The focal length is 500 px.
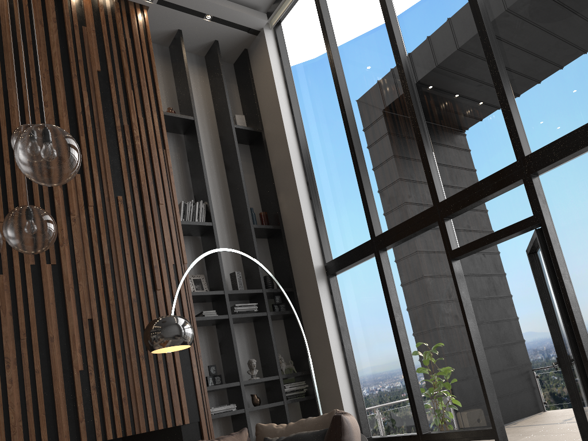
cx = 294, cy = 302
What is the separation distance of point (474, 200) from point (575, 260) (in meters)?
0.97

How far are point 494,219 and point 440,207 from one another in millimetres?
514

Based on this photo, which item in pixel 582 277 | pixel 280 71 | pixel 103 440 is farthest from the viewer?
pixel 280 71

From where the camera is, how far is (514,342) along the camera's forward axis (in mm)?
8807

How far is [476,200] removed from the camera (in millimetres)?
4302

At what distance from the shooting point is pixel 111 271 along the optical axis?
4.79m

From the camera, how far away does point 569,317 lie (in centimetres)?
372

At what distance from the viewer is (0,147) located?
4527mm

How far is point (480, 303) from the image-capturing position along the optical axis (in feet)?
28.2

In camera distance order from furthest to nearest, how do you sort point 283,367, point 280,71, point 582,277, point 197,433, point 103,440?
point 280,71 → point 283,367 → point 197,433 → point 103,440 → point 582,277

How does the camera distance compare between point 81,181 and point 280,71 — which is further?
point 280,71

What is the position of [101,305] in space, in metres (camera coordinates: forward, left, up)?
(4.63, 1.77, -0.03)

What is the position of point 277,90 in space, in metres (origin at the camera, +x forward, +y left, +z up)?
(6.33, 0.21, 2.67)

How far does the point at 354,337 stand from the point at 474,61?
300 cm

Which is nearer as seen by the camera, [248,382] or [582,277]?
[582,277]

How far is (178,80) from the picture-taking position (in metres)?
6.32

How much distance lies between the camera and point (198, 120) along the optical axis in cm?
646

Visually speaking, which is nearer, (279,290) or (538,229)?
(538,229)

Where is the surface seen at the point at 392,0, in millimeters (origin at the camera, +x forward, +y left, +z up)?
(5089, -997, 3058)

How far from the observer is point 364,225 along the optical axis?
18.2 ft

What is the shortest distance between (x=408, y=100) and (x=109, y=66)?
317 centimetres

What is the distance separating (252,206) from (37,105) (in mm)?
2694

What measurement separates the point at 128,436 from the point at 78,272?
1632 millimetres
